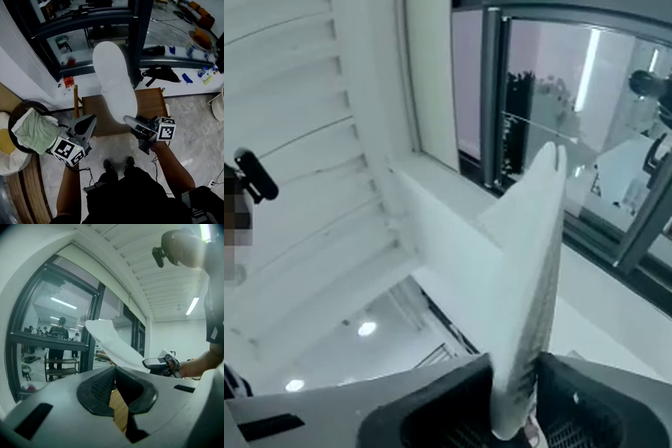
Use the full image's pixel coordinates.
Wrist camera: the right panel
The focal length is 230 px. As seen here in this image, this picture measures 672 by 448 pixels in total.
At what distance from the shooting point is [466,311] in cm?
209.4

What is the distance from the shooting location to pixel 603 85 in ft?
1.879

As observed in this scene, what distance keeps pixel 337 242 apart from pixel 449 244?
3.962ft

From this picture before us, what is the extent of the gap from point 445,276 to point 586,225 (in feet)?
4.564

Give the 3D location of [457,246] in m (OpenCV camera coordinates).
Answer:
(0.053, 0.138, 1.406)

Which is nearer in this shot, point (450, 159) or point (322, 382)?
point (450, 159)

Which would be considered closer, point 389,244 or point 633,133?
point 633,133

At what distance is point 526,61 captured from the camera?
77.5 cm

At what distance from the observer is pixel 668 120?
0.436m

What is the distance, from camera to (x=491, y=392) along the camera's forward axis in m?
0.085

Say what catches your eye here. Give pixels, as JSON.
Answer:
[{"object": "white slipper", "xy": [530, 290]}]

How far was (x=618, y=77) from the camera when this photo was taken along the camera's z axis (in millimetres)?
518

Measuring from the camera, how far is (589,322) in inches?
26.49

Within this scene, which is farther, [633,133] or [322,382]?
[322,382]

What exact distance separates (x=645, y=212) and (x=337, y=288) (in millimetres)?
2587

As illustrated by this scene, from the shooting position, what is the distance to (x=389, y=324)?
20.334ft

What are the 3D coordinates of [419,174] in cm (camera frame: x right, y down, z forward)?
(-18.9, -32.0, 150.7)

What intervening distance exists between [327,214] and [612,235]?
2.057m
